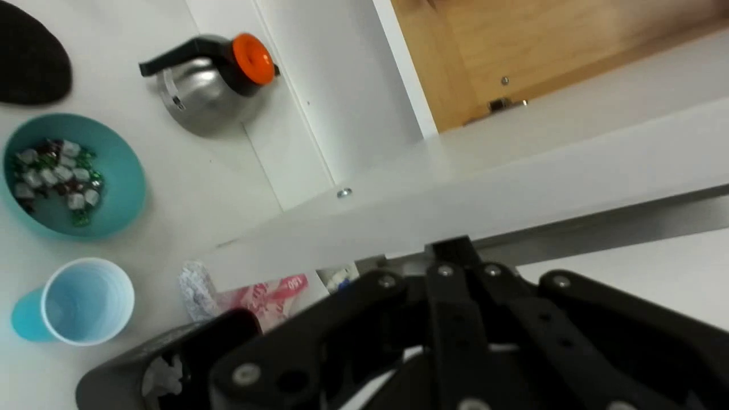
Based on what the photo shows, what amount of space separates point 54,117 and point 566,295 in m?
0.70

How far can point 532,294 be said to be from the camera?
115mm

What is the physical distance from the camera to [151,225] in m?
0.70

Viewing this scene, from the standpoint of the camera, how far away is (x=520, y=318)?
97 mm

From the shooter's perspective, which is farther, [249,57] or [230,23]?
[230,23]

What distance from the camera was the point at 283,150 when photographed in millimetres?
923

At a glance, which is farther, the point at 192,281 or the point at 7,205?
the point at 192,281

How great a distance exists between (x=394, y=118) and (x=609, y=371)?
2.475ft

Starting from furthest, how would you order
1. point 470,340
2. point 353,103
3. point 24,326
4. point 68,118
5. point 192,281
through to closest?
1. point 353,103
2. point 192,281
3. point 68,118
4. point 24,326
5. point 470,340

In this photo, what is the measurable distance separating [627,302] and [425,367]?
6.0 centimetres

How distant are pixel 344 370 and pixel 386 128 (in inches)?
29.12

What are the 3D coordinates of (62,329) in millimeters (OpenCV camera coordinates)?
(-356, 144, 487)

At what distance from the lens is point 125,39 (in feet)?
2.44

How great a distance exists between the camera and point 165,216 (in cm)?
72.5

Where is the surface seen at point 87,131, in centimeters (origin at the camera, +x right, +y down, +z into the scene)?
(-41.7, -11.1, 62.1)

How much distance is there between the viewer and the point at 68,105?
632 mm

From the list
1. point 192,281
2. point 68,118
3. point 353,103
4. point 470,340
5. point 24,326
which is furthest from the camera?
point 353,103

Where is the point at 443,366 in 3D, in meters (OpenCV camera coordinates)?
(0.014, 0.030, 0.079)

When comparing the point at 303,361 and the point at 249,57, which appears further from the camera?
the point at 249,57

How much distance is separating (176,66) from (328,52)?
277 mm

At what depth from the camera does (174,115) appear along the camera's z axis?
78.6cm

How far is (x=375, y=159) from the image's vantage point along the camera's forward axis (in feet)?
2.79

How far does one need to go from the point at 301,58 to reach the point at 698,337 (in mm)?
837
